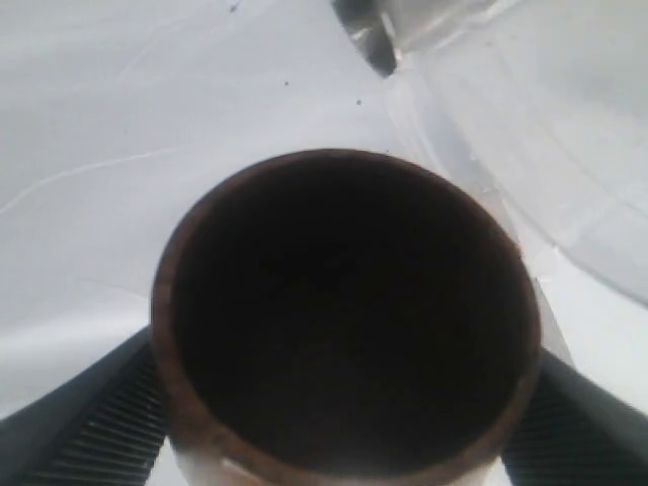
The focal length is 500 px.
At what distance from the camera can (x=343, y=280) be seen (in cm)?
13.6

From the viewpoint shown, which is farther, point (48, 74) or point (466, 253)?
point (48, 74)

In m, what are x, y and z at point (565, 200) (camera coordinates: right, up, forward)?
(0.227, 0.018, 0.469)

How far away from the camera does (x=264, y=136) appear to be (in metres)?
0.577

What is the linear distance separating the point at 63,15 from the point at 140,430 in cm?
53.6

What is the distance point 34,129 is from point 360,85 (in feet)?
1.183

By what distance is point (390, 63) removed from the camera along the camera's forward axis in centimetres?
26.7

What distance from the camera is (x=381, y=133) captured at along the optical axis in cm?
60.2

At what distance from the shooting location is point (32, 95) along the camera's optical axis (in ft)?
1.745

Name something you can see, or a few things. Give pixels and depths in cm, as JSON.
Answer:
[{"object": "brown wood-grain cup", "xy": [344, 324], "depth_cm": 14.4}]

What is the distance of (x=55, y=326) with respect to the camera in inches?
23.59

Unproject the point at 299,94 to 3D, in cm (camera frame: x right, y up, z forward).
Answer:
(-2.7, 14.4, 57.1)

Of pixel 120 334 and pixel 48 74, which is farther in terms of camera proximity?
pixel 120 334

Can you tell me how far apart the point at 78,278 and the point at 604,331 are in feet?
2.013

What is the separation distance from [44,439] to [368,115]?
0.553 meters

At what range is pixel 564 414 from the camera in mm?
87

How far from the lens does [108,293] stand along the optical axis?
599 mm

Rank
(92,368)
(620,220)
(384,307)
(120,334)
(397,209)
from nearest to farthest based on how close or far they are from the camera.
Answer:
(92,368)
(397,209)
(384,307)
(620,220)
(120,334)
